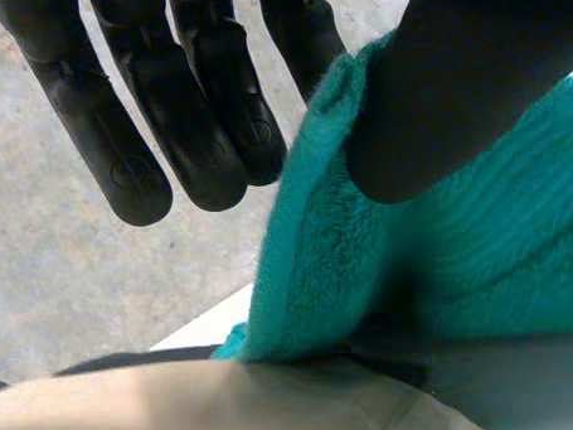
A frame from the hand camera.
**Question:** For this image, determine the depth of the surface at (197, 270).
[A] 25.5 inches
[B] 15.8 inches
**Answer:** [A] 25.5 inches

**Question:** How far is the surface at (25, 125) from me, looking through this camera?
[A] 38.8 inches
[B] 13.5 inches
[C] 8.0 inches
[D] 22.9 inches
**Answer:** [D] 22.9 inches

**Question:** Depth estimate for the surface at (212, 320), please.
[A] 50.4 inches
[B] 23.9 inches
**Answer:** [B] 23.9 inches

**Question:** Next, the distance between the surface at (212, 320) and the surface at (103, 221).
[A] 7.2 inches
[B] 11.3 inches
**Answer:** [A] 7.2 inches

